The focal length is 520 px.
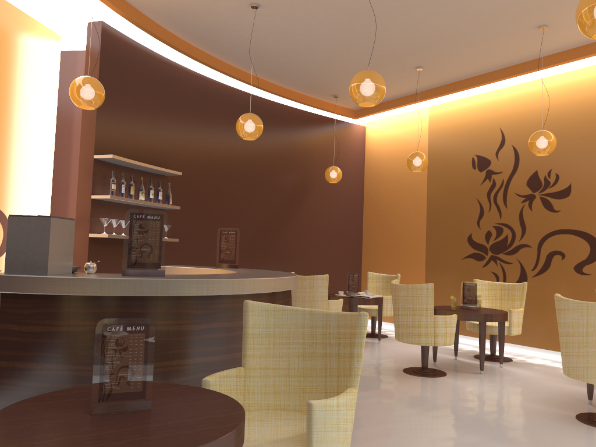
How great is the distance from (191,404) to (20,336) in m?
1.43

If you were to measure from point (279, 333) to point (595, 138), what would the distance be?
19.1ft

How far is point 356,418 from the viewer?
13.3 ft

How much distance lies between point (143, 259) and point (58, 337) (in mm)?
643

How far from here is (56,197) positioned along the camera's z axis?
260 inches

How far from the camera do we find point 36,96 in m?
5.87

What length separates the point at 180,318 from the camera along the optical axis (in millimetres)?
3093

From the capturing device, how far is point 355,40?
6.54 metres

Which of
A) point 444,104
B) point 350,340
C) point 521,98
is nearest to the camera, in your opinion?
point 350,340

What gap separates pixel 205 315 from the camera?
10.5 ft

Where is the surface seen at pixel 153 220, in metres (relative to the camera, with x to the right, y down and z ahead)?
(-0.91, -0.02, 3.23)

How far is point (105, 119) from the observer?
5.85 metres

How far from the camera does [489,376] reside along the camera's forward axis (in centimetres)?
568

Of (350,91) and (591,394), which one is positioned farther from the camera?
(591,394)

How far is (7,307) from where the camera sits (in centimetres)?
289

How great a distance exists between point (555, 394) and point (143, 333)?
454cm

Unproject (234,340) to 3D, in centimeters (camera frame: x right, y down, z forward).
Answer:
(-41, 76, 334)

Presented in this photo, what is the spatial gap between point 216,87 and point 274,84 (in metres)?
1.08

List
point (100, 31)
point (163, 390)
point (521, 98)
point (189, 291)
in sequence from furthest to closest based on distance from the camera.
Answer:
point (521, 98) → point (100, 31) → point (189, 291) → point (163, 390)

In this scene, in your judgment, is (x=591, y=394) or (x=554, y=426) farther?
(x=591, y=394)

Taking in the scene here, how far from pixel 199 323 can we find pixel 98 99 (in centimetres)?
249

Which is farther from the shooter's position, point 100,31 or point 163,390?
point 100,31

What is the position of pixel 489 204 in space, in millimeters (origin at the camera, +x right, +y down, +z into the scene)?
(2899, -287, 7827)
